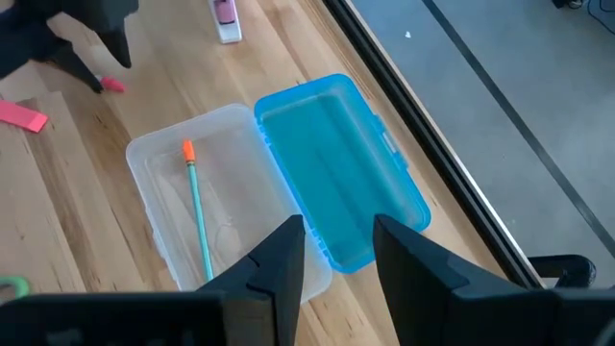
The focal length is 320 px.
State the lateral offset of the green-handled scissors with respect to the gripper tips. Give it in cm.
=> Maybe 27.2 cm left.
Would a move to the left bring the gripper in line with the teal pencil?
=> yes
How far should the fingers shift up or down, in the wrist frame, to be in line with the green-handled scissors, in cm?
=> 12.7 cm down.
